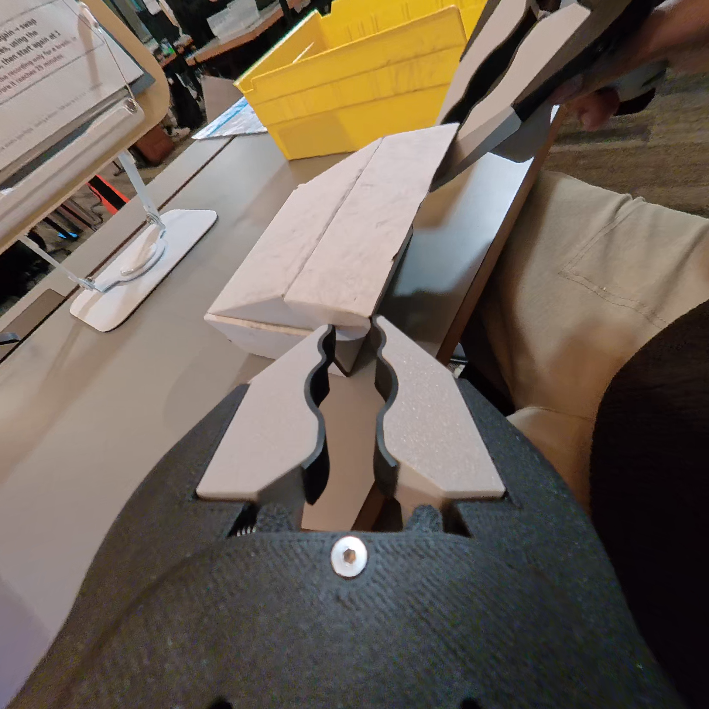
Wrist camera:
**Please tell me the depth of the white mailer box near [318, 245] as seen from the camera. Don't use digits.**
seventeen centimetres

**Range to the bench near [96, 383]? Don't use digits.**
thirty-two centimetres

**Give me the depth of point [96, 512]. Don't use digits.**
twenty-three centimetres

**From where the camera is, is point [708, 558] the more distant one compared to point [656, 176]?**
no

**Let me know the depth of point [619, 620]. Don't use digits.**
five centimetres

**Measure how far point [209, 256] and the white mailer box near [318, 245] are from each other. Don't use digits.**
twenty-eight centimetres

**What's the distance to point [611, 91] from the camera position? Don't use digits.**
nineteen centimetres

